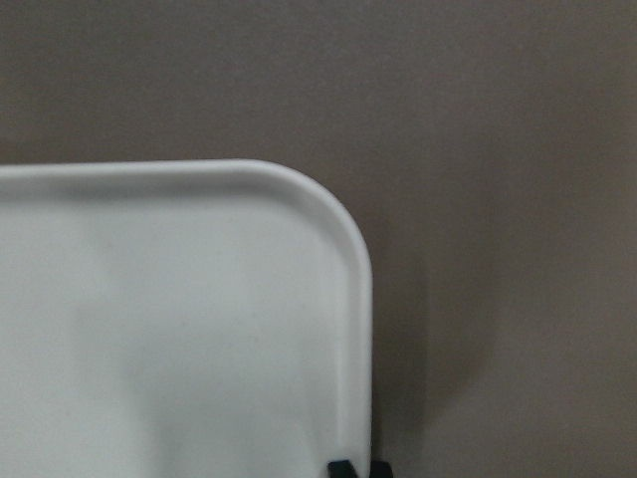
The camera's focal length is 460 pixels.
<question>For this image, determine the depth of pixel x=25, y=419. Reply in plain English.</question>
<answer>The distance between the lens and pixel x=25, y=419 is 0.140 m.</answer>
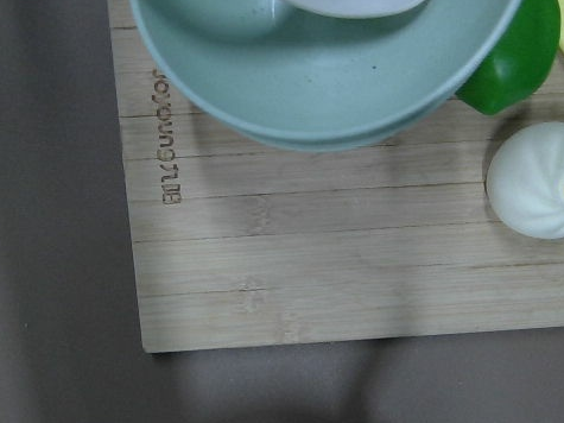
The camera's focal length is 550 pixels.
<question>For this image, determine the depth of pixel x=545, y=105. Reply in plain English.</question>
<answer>The distance between the lens and pixel x=545, y=105 is 0.293 m.</answer>
